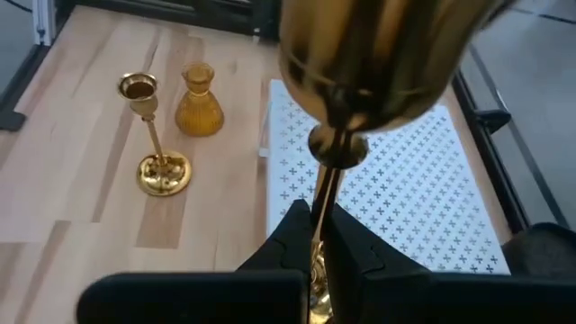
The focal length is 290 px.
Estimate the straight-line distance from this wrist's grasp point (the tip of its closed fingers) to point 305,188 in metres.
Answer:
0.14

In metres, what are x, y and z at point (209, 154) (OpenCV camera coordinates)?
(-0.111, -0.013, 0.405)

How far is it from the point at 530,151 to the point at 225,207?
7.901ft

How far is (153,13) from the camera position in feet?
1.69

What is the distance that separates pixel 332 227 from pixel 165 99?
422 mm

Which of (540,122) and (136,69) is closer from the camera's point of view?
(136,69)

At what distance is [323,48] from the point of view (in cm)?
6.2

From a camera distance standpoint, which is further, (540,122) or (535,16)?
(535,16)

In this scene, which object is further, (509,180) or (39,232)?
(509,180)

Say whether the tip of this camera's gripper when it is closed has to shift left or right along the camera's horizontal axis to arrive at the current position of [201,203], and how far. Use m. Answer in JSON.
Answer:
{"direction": "left", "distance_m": 0.121}

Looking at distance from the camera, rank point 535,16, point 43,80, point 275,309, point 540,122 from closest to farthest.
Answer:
point 275,309
point 43,80
point 540,122
point 535,16

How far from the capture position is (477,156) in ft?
1.70

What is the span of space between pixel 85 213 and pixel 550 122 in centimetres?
295.2

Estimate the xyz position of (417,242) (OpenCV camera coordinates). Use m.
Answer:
(0.110, 0.068, 0.250)

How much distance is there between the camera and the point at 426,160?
0.30 m

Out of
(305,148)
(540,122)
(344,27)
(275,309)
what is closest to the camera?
(275,309)

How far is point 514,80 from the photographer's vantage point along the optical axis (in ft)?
7.85

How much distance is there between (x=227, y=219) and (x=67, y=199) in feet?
0.60

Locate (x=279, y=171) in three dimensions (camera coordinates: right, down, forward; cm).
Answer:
(-0.8, 0.6, 25.6)

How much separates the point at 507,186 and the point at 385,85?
0.53m

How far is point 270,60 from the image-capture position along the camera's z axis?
52.9cm

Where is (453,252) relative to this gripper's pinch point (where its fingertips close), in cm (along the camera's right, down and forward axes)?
(13.3, 5.9, 14.4)

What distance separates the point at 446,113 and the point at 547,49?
350.1 cm

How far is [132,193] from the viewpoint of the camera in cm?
35.4

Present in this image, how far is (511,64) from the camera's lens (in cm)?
250.4

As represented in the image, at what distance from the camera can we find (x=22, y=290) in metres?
0.28

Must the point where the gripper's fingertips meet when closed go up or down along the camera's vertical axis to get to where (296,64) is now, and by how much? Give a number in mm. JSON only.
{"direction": "up", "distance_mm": 42}
